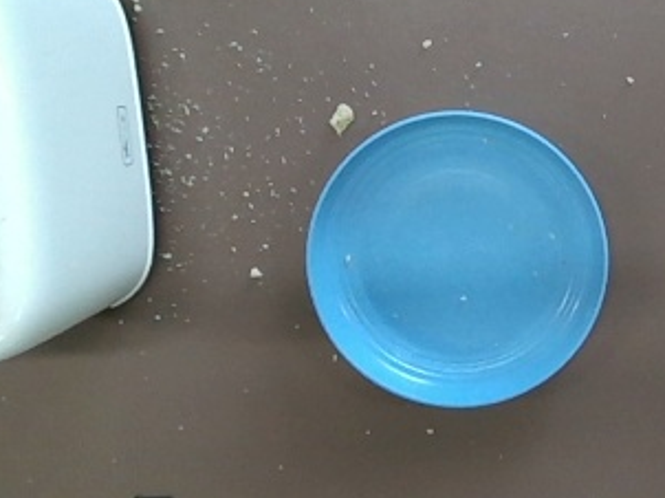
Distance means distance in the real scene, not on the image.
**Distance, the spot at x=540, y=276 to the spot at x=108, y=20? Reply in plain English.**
Roughly 12.6 inches in a straight line.

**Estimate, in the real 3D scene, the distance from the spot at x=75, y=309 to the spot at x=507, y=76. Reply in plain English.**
approx 11.7 inches

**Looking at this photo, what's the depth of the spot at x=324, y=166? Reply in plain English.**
It's 23.0 inches away.

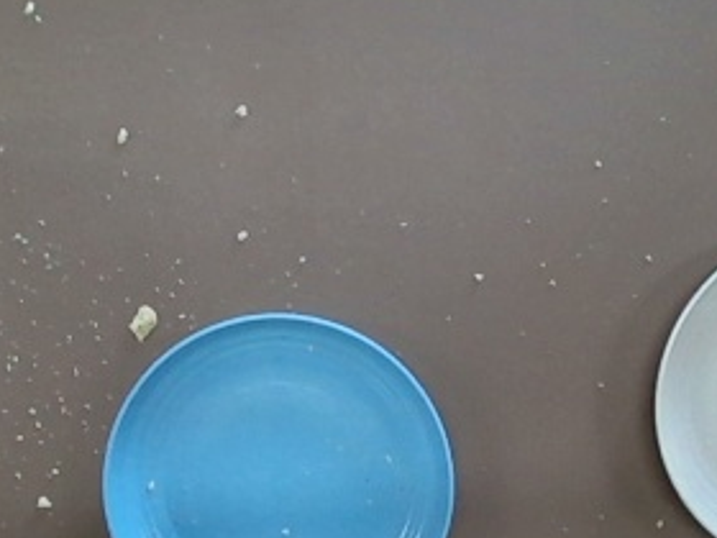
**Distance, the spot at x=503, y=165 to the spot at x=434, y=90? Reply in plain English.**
Roughly 2.2 inches in a straight line.

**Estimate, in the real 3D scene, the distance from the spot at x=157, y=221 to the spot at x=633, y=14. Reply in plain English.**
approx 11.5 inches

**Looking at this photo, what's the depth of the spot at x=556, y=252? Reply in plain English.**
It's 22.9 inches away.

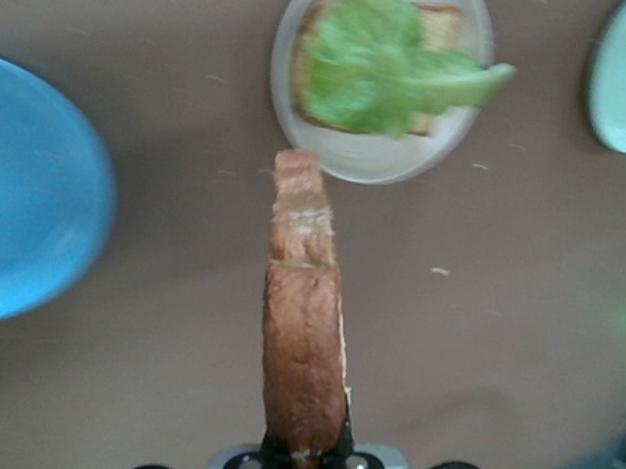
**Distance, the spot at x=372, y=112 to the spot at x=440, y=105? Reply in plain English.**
Roughly 2.3 inches in a straight line.

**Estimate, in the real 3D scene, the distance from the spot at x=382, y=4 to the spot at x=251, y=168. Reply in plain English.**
approx 6.7 inches

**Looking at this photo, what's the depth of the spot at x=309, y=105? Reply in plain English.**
It's 17.2 inches away.

